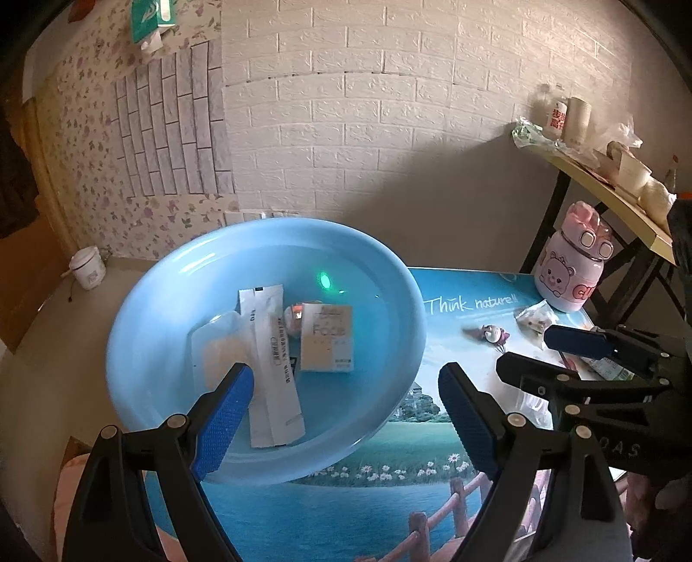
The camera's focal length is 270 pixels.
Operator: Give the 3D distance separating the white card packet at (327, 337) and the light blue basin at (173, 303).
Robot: Best guess: 15.8 centimetres.
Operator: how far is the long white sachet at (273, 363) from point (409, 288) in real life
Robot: Around 14.0 centimetres, point to point.
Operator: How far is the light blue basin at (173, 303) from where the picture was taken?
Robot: 22.5 centimetres or so.
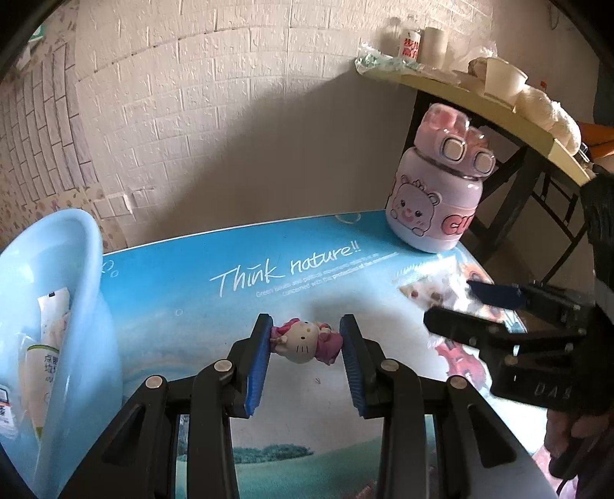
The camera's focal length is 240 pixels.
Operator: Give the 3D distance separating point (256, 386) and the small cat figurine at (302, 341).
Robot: Best guess: 3.5 centimetres.
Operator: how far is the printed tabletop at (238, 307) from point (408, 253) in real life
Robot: Around 18.7 centimetres, point to point.
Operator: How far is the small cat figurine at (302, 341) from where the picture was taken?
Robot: 10.6 centimetres or so.
